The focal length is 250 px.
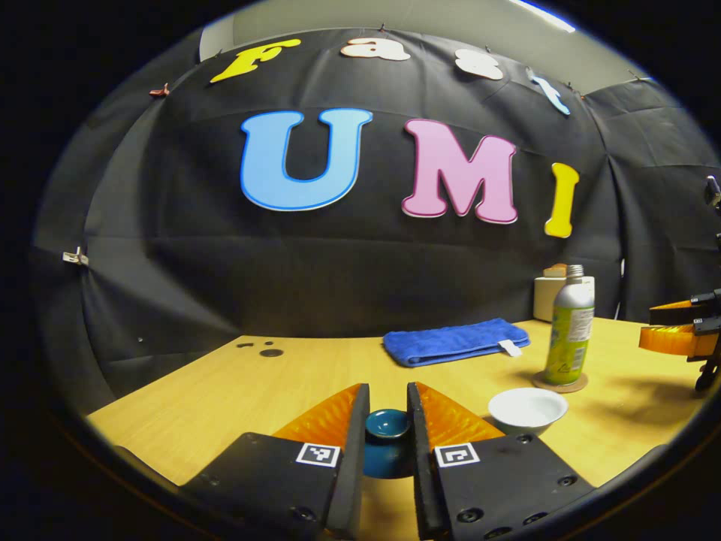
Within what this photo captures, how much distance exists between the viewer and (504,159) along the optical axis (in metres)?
0.549

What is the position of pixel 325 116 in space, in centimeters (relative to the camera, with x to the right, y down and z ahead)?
(-10.1, -43.9, 48.8)

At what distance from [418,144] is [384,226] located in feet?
0.867

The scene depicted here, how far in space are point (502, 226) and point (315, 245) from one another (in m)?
0.517

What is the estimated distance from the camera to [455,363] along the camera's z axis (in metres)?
0.403

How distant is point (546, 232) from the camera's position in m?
0.606

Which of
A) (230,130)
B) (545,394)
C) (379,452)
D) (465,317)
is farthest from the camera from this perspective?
(465,317)

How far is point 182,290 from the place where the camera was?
52.2cm

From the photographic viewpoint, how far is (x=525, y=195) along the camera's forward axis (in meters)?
0.578

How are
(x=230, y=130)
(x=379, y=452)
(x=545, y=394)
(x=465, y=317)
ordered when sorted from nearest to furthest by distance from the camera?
1. (x=379, y=452)
2. (x=545, y=394)
3. (x=230, y=130)
4. (x=465, y=317)

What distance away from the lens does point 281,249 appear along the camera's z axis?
0.550 m

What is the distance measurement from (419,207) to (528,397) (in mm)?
511

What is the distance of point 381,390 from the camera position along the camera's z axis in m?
0.316

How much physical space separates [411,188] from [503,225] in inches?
11.88

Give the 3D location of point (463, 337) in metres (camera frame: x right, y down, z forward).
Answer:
(0.232, 0.175, 0.491)

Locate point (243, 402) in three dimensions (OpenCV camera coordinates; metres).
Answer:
(-0.166, 0.199, 0.253)

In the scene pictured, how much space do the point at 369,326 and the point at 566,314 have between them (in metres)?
0.477

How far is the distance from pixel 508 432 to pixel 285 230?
1.878 ft

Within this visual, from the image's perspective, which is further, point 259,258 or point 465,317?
point 465,317

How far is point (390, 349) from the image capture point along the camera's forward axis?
1.607 feet

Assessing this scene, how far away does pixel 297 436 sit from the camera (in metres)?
0.073

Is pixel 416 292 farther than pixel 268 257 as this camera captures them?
Yes

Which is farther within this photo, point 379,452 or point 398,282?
point 398,282
